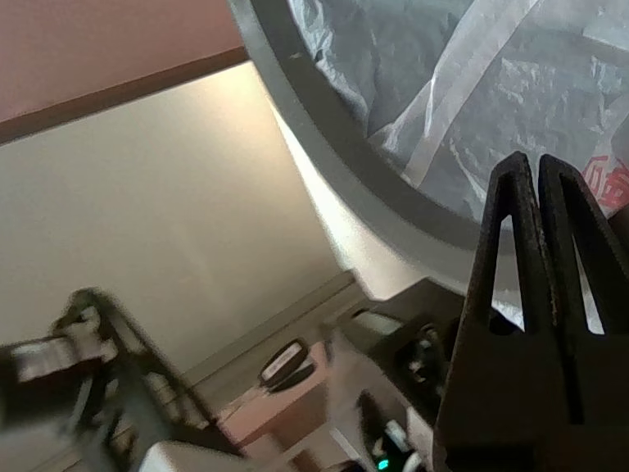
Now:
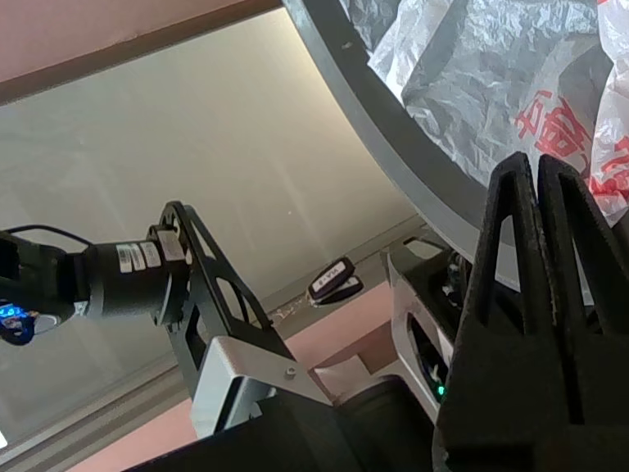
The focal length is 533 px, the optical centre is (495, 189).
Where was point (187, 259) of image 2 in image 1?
[104, 356]
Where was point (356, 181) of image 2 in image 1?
[270, 244]
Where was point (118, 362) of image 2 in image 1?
out of view
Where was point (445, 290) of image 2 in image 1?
[413, 366]
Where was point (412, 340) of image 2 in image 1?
[359, 417]
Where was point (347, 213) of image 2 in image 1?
[260, 278]
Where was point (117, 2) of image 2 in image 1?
[26, 68]
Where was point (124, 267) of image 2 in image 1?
[31, 371]
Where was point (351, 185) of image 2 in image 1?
[265, 248]
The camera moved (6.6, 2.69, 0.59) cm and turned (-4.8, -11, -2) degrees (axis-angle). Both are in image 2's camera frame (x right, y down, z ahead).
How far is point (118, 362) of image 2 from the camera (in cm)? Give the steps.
Same point in image 1: out of view, so can't triangulate
Depth ≈ 107.2 cm
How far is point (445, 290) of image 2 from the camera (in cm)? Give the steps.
Same point in image 1: (413, 366)
Lens distortion: small
Without the rotation = (413, 366) rotated by (4.8, 11, 2) degrees = (512, 315)
Parallax in x = 512 - 445 = 67 px
Pixels from centre = 512 - 495 = 17 px
Depth = (focal length * move right - pixels from centre * move ahead) / parallax = (533 * 6.6 - 17 * 0.59) / 67 = (3517.8 - 10.03) / 67 = 3507.77 / 67 = 52.4 cm
